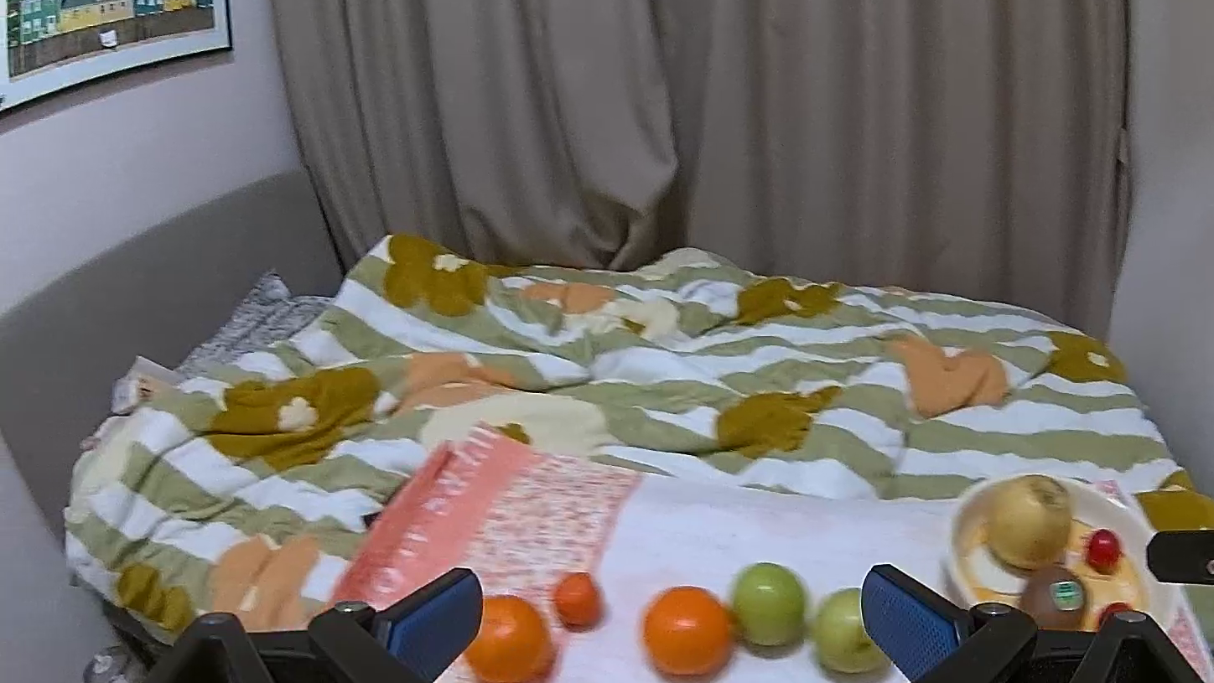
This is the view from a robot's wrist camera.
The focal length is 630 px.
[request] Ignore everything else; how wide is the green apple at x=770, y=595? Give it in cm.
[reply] 4.7 cm
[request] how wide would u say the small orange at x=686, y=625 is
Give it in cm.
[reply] 5.5 cm
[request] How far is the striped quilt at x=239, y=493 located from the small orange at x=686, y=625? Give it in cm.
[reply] 83.9 cm
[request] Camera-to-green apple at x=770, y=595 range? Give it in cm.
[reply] 37.7 cm
